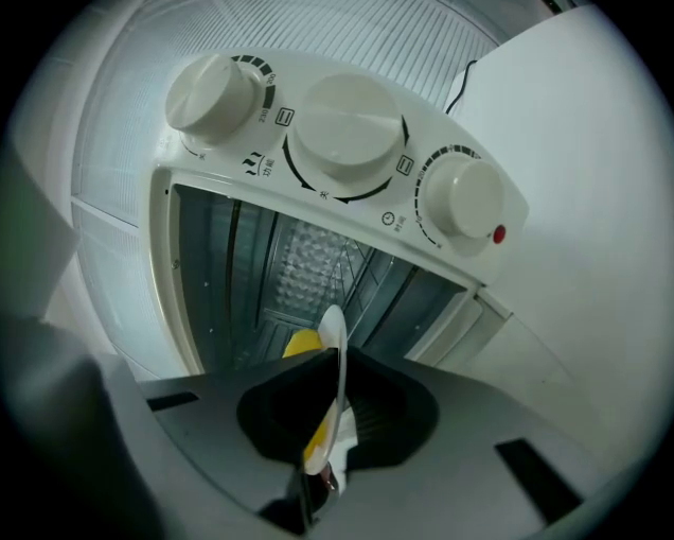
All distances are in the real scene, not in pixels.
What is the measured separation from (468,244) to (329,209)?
8.4cm

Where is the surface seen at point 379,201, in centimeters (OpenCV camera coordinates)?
(1.9, -3.1, 6.8)

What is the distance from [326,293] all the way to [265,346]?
186 millimetres

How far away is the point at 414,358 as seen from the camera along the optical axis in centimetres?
13.3

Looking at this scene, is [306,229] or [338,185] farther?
[306,229]

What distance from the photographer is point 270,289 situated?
0.372 meters

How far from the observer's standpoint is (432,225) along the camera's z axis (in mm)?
73

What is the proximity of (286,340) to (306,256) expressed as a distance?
203mm

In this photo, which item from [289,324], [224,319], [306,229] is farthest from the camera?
[289,324]

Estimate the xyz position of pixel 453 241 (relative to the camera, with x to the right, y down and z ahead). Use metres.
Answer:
(0.065, -0.016, 0.077)

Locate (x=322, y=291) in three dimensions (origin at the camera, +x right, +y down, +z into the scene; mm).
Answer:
(-34, 51, 382)

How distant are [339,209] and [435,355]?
0.148 m

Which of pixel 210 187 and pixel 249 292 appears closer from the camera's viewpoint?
pixel 210 187

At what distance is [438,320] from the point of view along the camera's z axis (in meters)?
0.123

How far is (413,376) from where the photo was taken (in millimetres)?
61

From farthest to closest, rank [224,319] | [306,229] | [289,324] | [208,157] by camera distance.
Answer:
[289,324] → [306,229] → [224,319] → [208,157]

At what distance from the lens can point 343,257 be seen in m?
0.350

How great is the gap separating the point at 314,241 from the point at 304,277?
0.089m

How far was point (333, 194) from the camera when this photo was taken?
2.60 inches

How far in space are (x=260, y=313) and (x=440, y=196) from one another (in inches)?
16.40

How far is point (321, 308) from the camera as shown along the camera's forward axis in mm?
399

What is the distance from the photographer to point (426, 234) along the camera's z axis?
0.248ft
